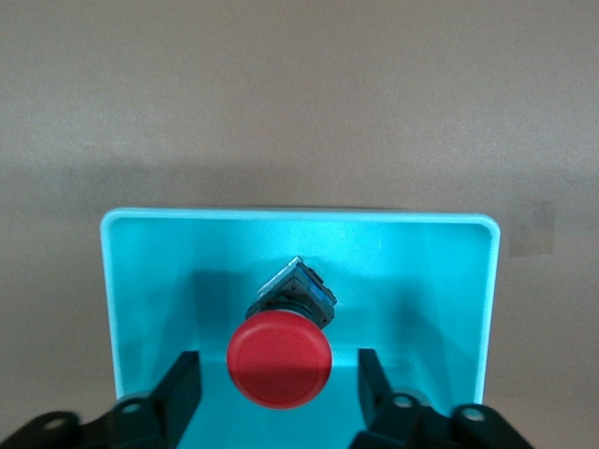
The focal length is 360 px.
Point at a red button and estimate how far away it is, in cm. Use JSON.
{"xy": [279, 359], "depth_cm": 12.7}
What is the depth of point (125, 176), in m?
0.197
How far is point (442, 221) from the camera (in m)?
0.125
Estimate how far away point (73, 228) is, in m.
0.204
